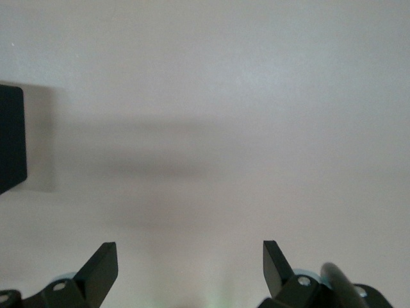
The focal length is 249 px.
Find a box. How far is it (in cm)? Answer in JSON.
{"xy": [11, 137], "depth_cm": 53.0}
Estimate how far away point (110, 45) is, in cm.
52.7
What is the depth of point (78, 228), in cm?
62.4
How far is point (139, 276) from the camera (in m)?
0.646
